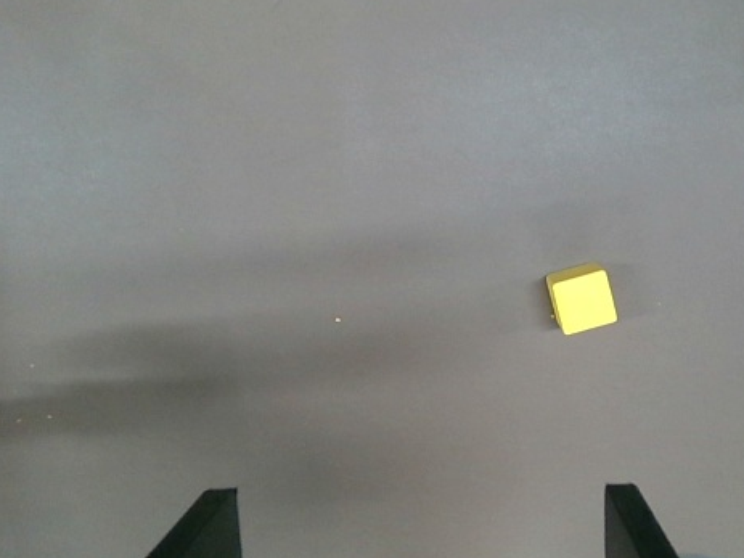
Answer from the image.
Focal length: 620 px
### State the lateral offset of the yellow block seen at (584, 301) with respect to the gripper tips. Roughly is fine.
12 centimeters right.

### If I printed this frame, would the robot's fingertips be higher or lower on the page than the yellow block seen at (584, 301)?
Lower.

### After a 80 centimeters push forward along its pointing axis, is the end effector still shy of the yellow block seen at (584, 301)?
No.

